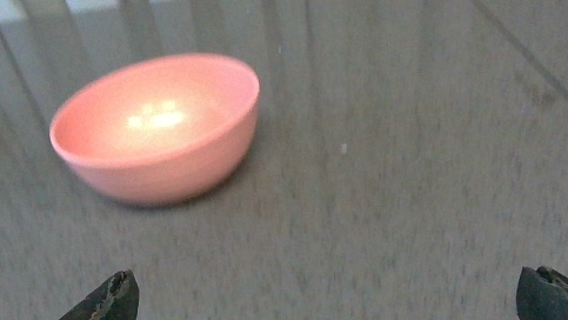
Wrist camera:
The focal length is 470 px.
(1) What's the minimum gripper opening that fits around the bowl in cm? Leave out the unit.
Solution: 11.7
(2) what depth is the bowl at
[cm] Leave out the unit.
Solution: 36.7
